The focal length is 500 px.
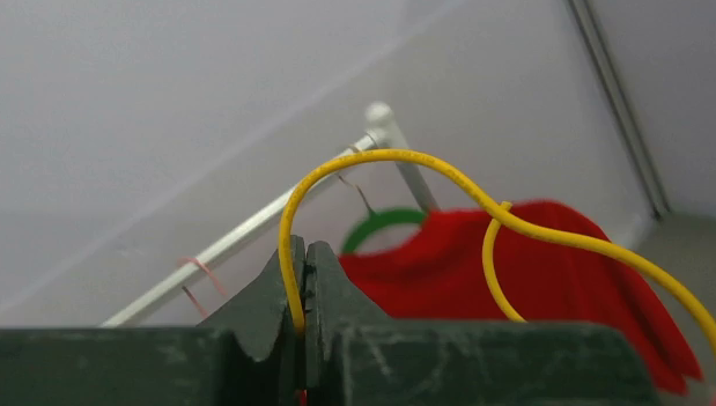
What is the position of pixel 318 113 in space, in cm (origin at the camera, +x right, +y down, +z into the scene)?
(-5.9, -13.1, 73.0)

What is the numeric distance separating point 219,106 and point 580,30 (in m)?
0.672

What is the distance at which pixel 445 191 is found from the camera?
0.842 metres

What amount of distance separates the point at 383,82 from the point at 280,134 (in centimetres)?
18.4

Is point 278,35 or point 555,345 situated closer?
point 555,345

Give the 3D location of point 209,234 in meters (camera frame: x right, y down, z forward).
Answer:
(-0.207, 0.043, 0.684)

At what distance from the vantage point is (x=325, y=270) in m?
0.113

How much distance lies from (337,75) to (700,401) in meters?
0.661

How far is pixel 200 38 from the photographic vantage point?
64.5 centimetres

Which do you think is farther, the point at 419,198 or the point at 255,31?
the point at 255,31

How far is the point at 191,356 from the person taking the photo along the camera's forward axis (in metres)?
0.033

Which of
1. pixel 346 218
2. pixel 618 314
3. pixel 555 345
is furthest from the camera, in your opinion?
pixel 618 314

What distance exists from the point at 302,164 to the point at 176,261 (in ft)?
0.736

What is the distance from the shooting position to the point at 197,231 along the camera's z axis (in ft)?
2.215

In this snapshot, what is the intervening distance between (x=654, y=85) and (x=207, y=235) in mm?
802

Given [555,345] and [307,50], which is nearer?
[555,345]

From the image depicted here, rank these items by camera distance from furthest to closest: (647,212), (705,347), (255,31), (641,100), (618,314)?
(647,212) → (641,100) → (705,347) → (255,31) → (618,314)

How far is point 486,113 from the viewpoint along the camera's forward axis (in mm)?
861

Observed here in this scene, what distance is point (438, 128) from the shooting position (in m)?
0.822

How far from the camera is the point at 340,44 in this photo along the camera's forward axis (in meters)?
0.732

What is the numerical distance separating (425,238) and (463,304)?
10.0cm

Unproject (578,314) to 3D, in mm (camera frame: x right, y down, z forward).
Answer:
(250, 126, 597)

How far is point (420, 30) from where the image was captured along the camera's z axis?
31.04 inches
